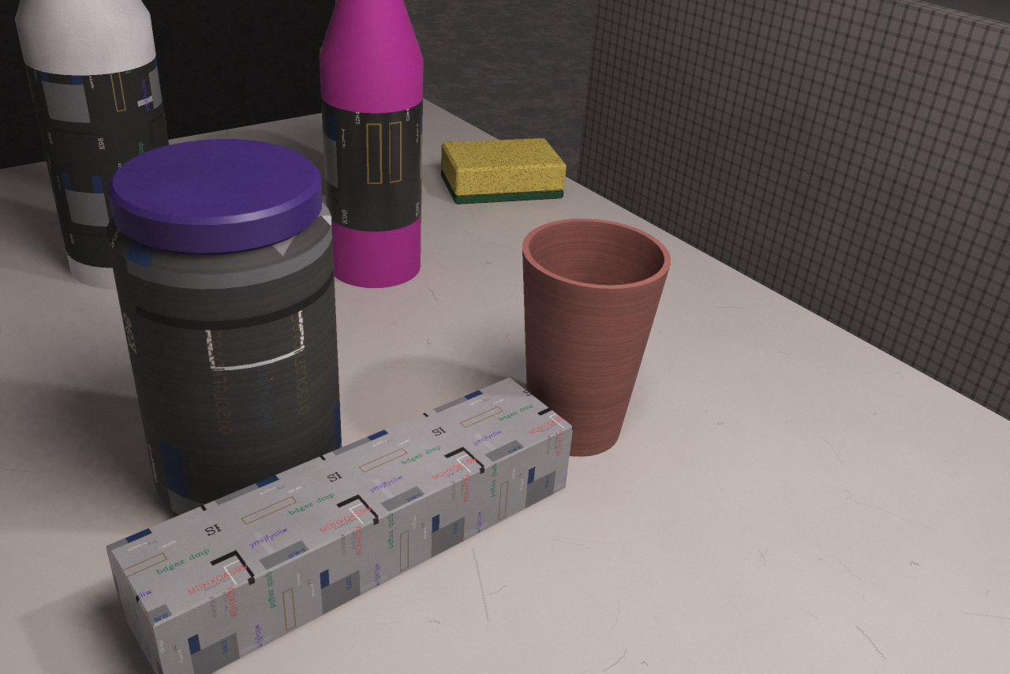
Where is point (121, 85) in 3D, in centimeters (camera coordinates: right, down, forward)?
(-21.1, -13.8, 50.9)

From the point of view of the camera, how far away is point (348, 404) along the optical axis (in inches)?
19.14

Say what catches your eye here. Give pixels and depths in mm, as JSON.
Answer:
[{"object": "jar", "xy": [226, 312], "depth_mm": 341}, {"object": "sponge", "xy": [502, 170], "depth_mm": 694}]

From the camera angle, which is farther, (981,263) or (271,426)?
(981,263)

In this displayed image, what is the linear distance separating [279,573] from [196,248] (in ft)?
0.402

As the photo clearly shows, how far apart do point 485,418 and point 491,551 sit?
59 mm

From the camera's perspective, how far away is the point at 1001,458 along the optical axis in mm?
482

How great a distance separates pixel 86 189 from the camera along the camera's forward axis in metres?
0.531

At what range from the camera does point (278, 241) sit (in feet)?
1.120

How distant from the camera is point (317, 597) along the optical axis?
36.2 cm

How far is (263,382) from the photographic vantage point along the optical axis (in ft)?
1.192

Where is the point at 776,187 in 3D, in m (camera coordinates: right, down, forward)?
(0.258, -0.142, 0.878)

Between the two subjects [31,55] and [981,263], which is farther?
[981,263]

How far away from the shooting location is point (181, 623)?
0.322 meters

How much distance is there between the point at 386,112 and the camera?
1.731 ft

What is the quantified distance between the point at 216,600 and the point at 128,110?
0.310 m

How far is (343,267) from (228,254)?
9.92 inches

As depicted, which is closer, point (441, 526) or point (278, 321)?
point (278, 321)
